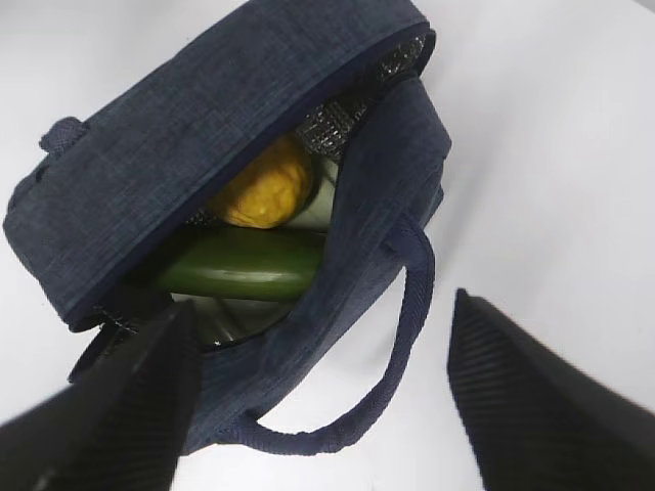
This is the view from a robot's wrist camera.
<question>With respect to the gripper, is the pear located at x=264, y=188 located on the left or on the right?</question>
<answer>Left.</answer>
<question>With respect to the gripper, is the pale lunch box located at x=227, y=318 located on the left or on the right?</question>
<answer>Left.</answer>
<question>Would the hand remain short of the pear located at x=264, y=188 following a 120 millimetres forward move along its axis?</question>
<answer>Yes.</answer>
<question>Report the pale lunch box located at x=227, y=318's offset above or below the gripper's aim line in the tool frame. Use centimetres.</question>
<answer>Down: 9.6 centimetres.</answer>
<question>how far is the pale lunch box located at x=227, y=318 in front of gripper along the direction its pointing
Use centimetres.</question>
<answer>~14.5 centimetres.</answer>
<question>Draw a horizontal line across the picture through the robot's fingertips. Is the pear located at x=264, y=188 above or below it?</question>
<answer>Above.</answer>
